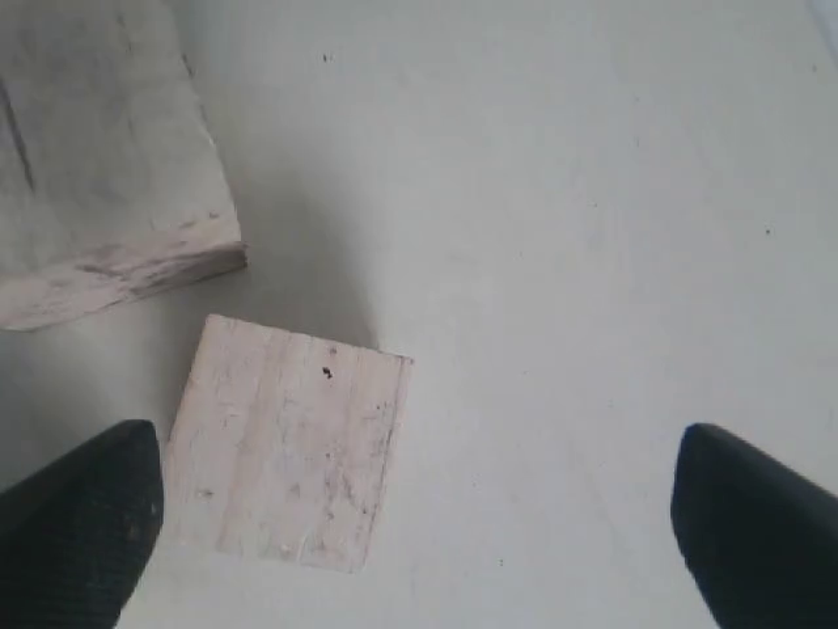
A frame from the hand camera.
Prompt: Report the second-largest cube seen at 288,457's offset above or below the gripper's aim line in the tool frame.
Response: It's 2.5 cm down in the gripper's frame.

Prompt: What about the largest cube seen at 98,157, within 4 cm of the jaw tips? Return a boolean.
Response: False

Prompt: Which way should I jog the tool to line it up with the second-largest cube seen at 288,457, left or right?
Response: I'm going with left.

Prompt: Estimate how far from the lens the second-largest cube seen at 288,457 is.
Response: Roughly 16.3 cm.

